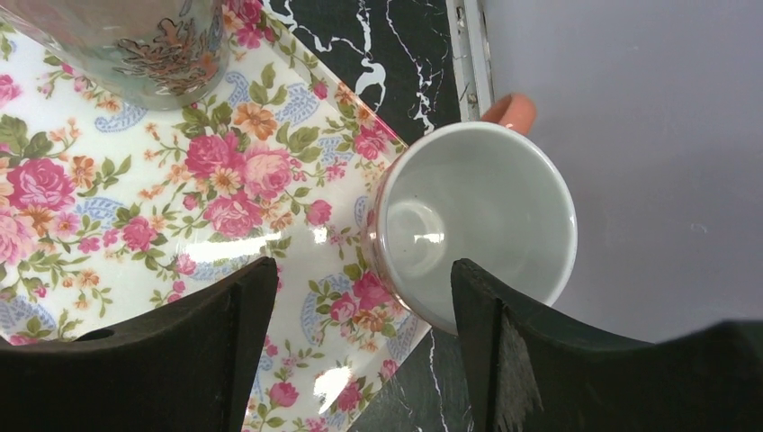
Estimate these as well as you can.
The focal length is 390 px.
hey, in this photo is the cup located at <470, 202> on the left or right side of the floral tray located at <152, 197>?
right
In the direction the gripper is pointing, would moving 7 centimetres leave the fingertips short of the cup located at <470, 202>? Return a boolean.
false
